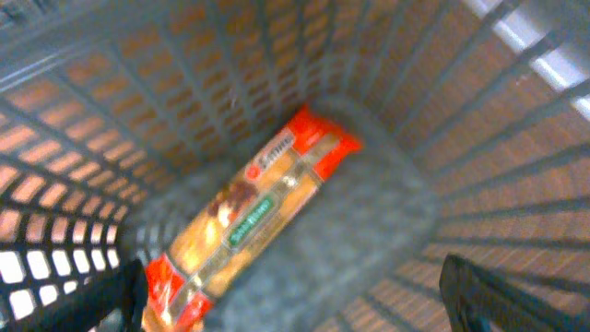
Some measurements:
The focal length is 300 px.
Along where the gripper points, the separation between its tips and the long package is 20.8 centimetres.
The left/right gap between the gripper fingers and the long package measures 7.3 centimetres to the left.
